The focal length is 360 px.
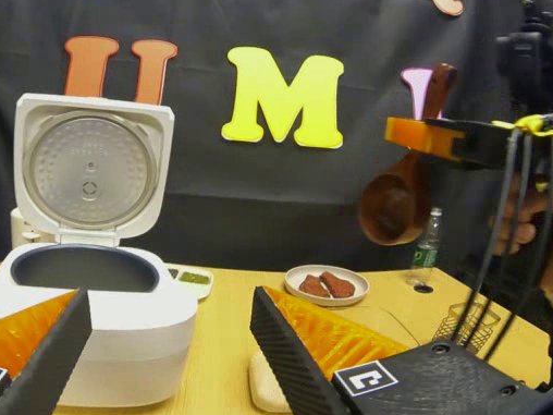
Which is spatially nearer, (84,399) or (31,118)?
(84,399)

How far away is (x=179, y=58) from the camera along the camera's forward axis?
0.816m

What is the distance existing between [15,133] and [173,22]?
2.115 ft

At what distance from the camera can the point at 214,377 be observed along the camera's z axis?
1.390 ft

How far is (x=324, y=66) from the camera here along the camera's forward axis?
92.1 cm

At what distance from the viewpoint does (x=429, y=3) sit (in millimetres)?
938

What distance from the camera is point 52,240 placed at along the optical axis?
503 mm

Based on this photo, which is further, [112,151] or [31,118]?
[112,151]

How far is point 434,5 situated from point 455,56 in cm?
21.2

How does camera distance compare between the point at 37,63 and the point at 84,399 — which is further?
the point at 37,63

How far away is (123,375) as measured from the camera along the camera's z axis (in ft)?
0.868

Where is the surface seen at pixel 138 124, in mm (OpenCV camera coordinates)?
(-187, -127, 434)

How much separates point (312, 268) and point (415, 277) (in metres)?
0.274

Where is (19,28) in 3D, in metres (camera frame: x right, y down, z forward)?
(-0.693, -0.544, 0.635)

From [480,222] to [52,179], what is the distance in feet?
4.254

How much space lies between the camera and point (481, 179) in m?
1.086

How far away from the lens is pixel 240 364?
1.538 feet

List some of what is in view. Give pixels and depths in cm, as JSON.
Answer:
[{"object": "rice cooker", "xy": [137, 341], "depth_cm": 25.7}]
